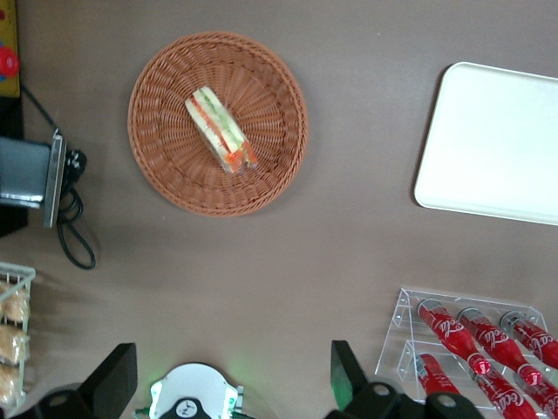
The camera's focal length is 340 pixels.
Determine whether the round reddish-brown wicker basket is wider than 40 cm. No
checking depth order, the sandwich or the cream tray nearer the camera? The sandwich
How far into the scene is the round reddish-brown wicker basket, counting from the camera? 58.2 cm
